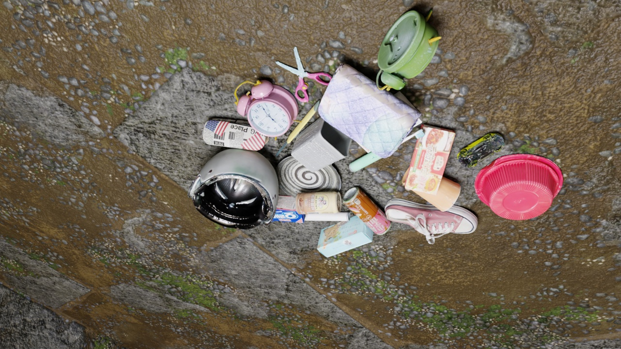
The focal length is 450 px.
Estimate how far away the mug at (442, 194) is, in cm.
108.1
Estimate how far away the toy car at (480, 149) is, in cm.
99.5
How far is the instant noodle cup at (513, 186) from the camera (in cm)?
104.1
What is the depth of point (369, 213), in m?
1.167
